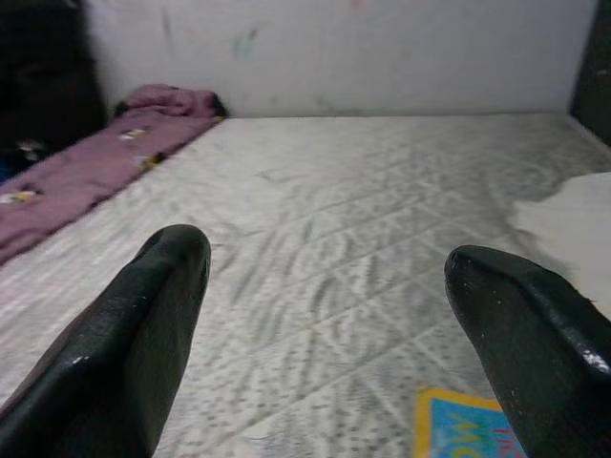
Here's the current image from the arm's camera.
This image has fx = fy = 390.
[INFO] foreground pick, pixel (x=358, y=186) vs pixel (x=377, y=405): pixel (x=377, y=405)
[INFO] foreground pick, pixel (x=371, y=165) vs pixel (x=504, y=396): pixel (x=504, y=396)
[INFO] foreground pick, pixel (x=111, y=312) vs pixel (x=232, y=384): pixel (x=111, y=312)
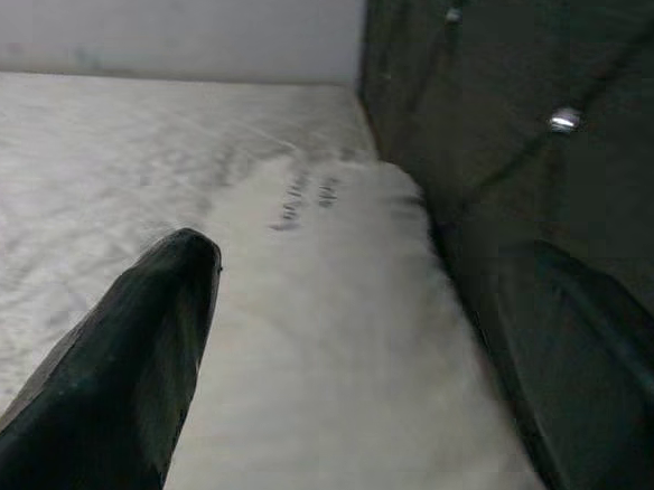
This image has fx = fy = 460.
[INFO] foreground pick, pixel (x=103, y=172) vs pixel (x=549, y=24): pixel (x=549, y=24)
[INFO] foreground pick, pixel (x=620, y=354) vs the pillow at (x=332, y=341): pixel (x=620, y=354)
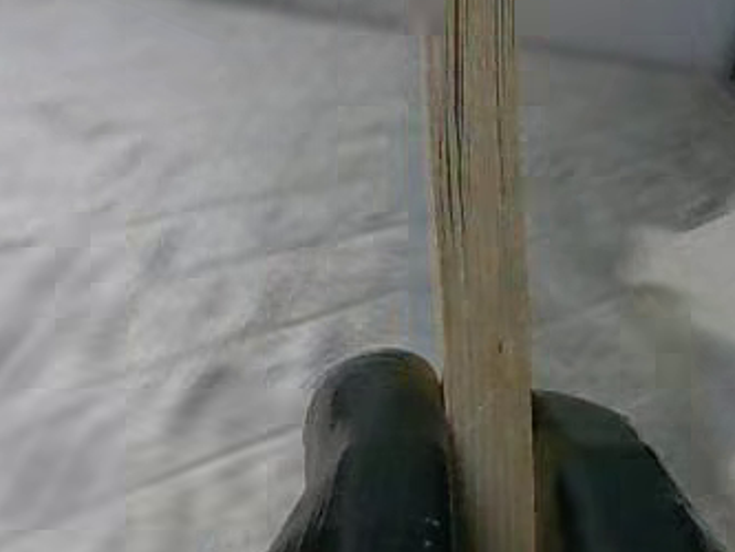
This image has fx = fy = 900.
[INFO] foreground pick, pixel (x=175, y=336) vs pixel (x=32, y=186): pixel (x=175, y=336)
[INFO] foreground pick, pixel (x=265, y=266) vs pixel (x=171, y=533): pixel (x=171, y=533)
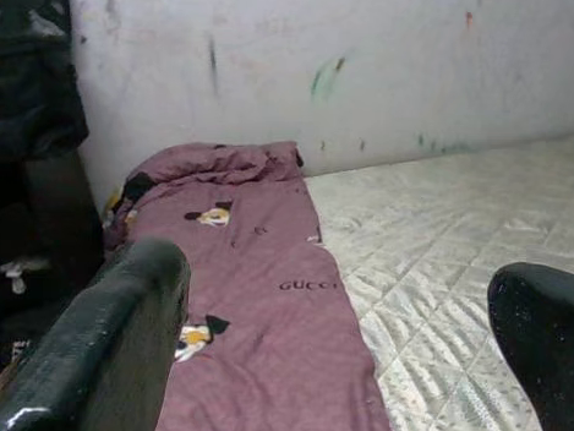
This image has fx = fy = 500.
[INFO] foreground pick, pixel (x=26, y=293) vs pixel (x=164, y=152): pixel (x=26, y=293)
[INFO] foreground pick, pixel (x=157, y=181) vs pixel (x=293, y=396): pixel (x=293, y=396)
